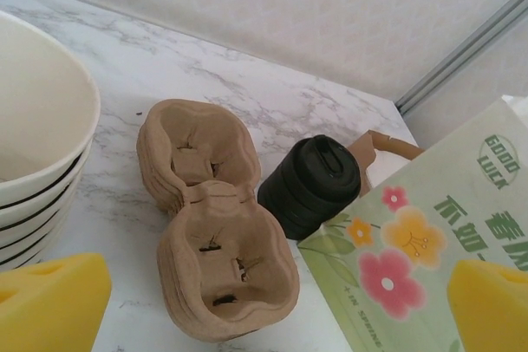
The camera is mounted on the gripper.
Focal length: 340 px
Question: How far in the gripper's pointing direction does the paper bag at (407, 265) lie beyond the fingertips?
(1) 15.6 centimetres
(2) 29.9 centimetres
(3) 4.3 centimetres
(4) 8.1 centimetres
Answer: 1

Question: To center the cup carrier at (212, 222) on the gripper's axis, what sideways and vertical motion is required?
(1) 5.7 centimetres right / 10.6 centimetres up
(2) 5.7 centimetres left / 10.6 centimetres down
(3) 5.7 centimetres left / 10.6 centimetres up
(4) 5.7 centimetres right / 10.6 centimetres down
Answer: 2

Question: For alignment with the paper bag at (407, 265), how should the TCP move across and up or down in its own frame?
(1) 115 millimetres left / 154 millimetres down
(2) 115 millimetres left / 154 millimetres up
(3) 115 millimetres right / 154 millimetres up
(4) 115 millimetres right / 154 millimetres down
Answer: 4

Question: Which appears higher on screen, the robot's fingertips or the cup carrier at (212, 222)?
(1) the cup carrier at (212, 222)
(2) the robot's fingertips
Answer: 1

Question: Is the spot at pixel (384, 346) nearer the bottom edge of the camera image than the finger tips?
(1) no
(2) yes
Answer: 2

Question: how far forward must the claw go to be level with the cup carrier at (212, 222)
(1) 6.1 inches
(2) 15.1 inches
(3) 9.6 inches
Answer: 1

